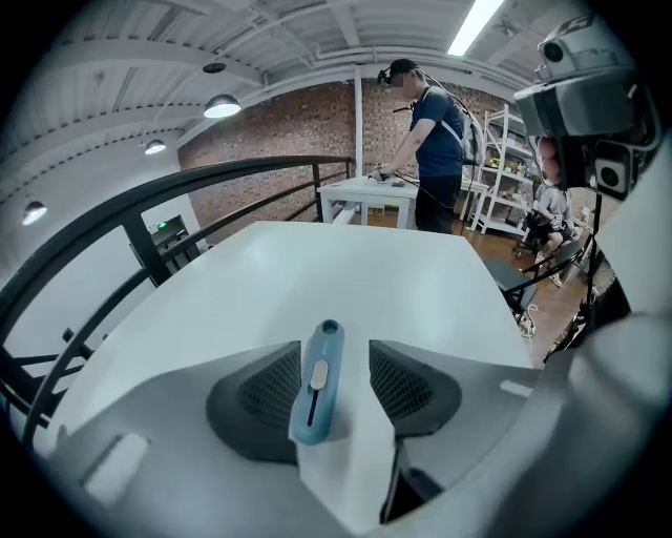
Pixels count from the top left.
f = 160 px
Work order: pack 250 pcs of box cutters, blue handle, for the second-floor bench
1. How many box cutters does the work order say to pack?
250 pcs
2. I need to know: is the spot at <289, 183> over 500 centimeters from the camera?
no
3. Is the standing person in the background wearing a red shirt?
No, the shirt is dark blue.
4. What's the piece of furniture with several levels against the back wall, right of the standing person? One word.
Shelf
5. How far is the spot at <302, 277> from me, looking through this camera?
24.5 centimeters
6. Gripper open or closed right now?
Open
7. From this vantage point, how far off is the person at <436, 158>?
75.4 centimeters
